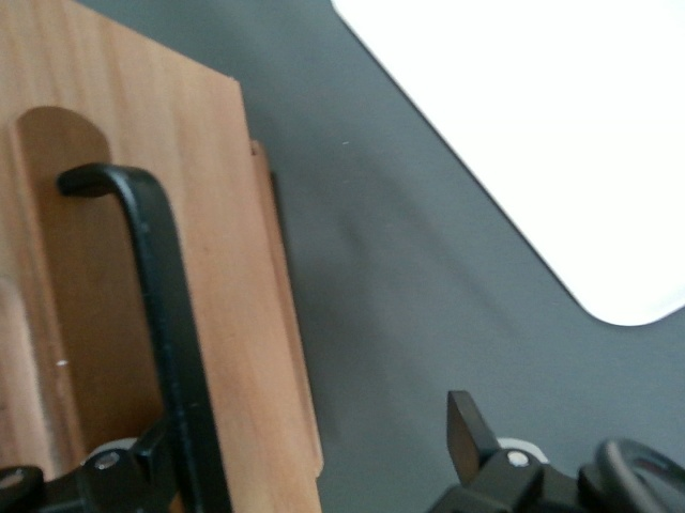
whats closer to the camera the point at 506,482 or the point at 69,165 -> The point at 506,482
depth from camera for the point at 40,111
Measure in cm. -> 12.6 cm
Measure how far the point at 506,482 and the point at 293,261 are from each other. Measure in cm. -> 34.7 cm
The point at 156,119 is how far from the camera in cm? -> 16.9 cm
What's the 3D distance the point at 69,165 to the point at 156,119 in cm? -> 4.8 cm
